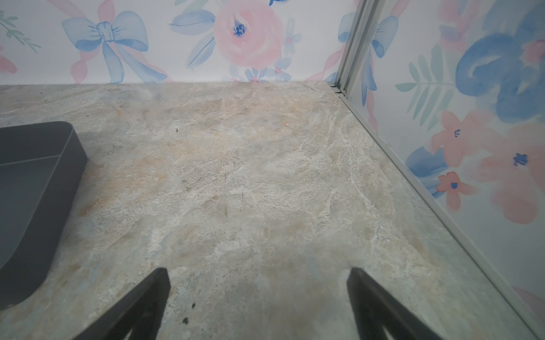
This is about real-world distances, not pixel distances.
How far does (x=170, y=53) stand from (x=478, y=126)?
18.90 inches

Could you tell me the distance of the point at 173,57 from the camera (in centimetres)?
36.7

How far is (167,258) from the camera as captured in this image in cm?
17.7

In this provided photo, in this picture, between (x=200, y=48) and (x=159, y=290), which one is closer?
(x=159, y=290)

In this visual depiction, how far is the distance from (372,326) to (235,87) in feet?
1.38

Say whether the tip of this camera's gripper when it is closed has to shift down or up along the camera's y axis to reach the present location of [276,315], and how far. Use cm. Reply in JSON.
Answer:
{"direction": "down", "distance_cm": 6.0}

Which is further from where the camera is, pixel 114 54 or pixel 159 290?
pixel 114 54

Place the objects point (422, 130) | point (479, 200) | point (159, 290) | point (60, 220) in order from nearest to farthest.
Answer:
1. point (159, 290)
2. point (60, 220)
3. point (479, 200)
4. point (422, 130)

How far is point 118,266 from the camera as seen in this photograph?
0.17 m

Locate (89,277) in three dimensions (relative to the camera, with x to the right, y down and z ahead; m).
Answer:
(-0.147, 0.086, 0.164)

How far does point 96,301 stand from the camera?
15.3cm

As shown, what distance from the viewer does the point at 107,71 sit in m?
0.37

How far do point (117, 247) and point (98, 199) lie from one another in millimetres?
66

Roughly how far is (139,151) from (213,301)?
0.21 meters

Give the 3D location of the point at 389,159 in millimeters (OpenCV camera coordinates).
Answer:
(198, -14, 292)

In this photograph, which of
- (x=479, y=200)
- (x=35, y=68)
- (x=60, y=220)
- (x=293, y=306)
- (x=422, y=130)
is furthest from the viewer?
(x=35, y=68)

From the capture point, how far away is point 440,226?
220 millimetres

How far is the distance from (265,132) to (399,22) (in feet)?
0.95

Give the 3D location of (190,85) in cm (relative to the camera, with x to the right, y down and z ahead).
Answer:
(-15.0, -16.8, 40.9)

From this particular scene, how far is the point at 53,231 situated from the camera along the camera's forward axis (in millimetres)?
173

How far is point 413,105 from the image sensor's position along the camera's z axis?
1.012ft

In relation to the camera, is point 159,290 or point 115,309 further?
point 159,290

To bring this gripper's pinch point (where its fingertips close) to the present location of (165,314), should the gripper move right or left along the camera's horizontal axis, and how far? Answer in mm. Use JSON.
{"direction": "left", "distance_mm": 76}

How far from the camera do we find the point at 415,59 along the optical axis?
0.991ft

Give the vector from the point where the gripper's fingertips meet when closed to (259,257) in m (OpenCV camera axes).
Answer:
(-0.001, 0.028, 0.088)

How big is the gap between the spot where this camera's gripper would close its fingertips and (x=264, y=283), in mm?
86
